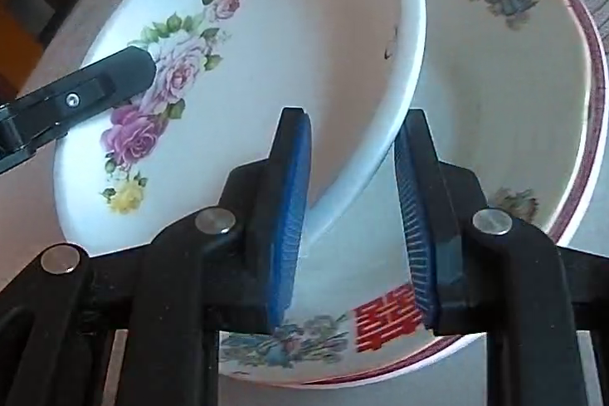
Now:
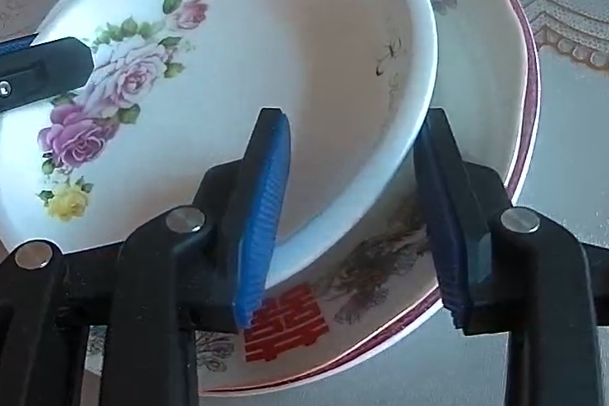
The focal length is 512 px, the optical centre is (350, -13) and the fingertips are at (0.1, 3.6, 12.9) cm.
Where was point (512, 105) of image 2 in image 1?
[576, 107]
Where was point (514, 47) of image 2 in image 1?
[576, 51]
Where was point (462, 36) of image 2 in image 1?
[535, 48]
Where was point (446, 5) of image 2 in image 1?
[519, 21]
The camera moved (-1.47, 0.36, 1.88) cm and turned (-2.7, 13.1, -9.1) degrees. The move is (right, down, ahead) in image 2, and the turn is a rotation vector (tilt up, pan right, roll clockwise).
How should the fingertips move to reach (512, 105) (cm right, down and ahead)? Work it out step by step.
Same point in image 1: (576, 107)
Lens distortion: too large to triangulate
Depth by eye ≈ 12.6 cm
Right of the camera ≈ 4.2 cm
Down from the camera ≈ 3.1 cm
Offset = (right, down, depth) - fingertips = (4.2, 3.1, 12.6) - (0.1, 3.6, 12.9) = (4.1, -0.5, -0.3) cm
Between the fingers? maybe
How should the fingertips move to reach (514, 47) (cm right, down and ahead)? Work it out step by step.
Same point in image 1: (576, 51)
Lens distortion: too large to triangulate
Depth by eye ≈ 13.9 cm
Right of the camera ≈ 4.7 cm
Down from the camera ≈ 1.7 cm
Offset = (right, down, depth) - fingertips = (4.7, 1.7, 13.9) - (0.1, 3.6, 12.9) = (4.6, -1.9, 1.0) cm
Between the fingers? maybe
